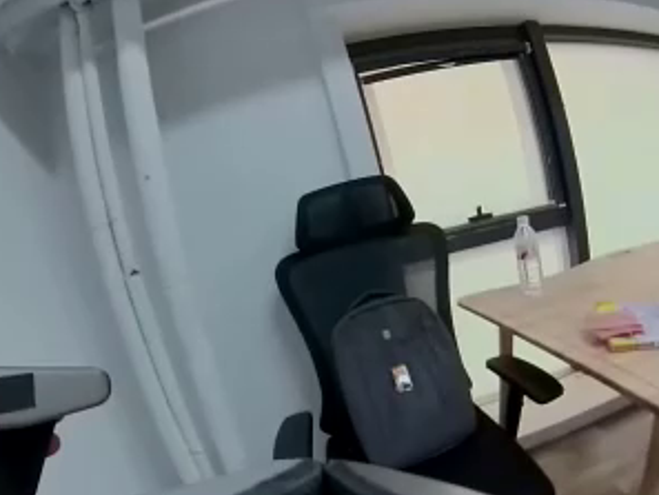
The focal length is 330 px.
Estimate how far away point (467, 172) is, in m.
1.352
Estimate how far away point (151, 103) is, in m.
0.821
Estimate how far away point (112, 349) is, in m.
1.139
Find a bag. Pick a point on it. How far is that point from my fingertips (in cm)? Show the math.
Where the fingertips would meet: pixel (303, 454), depth ~ 10.7 cm
Bag: pixel (398, 362), depth ~ 87.7 cm
Forward = object depth - fingertip depth = 87.7 - 10.7 = 77.0 cm
Right of the fingertips ~ 20.6 cm
Down from the fingertips ~ 12.5 cm
Distance = sqrt(forward**2 + right**2 + down**2) = sqrt(77.0**2 + 20.6**2 + 12.5**2) = 80.7 cm
